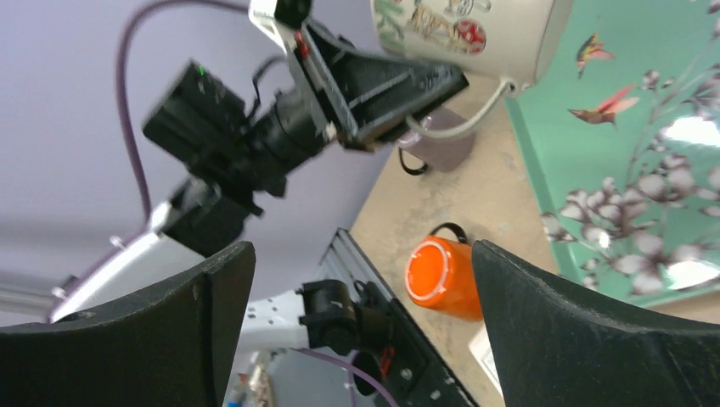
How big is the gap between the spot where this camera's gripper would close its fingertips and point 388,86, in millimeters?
147

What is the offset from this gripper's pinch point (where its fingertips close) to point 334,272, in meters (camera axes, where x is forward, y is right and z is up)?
(0.612, -0.064, -0.114)

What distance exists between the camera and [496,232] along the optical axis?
463mm

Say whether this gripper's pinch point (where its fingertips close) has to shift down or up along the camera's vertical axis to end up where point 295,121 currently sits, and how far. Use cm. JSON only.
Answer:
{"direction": "up", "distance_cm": 8.4}

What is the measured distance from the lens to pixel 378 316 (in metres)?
0.541

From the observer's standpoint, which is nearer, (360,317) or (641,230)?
(641,230)

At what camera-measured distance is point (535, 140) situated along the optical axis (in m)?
0.453

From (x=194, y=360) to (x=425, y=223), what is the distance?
50.4 cm

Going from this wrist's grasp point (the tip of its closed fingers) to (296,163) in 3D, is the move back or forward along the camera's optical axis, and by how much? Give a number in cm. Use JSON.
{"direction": "forward", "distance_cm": 16.7}

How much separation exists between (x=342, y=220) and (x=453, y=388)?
0.443m

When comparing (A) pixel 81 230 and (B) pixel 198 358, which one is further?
(A) pixel 81 230

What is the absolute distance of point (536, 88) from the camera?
478mm

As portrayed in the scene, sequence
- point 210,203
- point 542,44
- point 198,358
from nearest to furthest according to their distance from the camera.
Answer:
point 198,358, point 542,44, point 210,203

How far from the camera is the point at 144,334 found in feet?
0.247

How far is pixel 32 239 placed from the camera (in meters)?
0.602

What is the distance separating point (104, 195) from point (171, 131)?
44.8 cm

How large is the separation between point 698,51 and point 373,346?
0.488 meters

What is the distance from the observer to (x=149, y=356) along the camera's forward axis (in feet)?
0.251

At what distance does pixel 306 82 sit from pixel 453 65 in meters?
0.104

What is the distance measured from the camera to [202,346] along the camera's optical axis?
0.332 feet

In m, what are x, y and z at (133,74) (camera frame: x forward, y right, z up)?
(0.562, -0.359, 0.209)

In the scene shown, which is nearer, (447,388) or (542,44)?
(542,44)

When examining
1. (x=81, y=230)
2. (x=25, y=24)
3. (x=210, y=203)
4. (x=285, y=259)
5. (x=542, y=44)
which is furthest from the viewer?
(x=285, y=259)

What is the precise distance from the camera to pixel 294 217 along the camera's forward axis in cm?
75.8

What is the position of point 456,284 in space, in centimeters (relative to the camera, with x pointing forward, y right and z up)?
(39.4, 9.6, -8.0)

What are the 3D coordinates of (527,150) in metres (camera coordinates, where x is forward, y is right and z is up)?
(0.449, 0.196, 0.073)

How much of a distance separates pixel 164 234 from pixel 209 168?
3.22 inches
